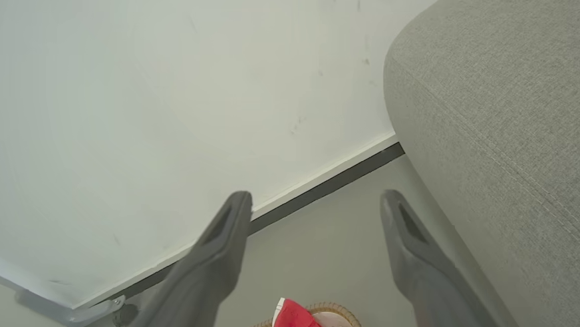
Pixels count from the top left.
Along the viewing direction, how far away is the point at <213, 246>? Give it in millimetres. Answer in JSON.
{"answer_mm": 89}
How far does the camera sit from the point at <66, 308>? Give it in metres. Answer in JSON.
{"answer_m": 0.938}
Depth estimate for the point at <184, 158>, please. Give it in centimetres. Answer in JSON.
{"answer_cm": 75.1}
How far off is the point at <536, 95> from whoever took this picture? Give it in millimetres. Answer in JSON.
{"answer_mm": 231}
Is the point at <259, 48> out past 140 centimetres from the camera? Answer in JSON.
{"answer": false}
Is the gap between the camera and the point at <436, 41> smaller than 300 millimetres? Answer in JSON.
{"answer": false}
